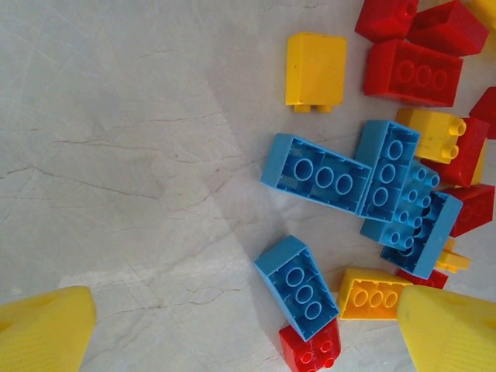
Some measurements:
1. If I'm looking into the lens and want the red lego near (x=412, y=74) moved next to the bigger blue lego near (x=290, y=273), do I move it to my left or right?
right
2. Which direction, left or right as seen by the camera, moves the bigger blue lego near (x=290, y=273) horizontally farther from the red lego near (x=412, y=74)?
left
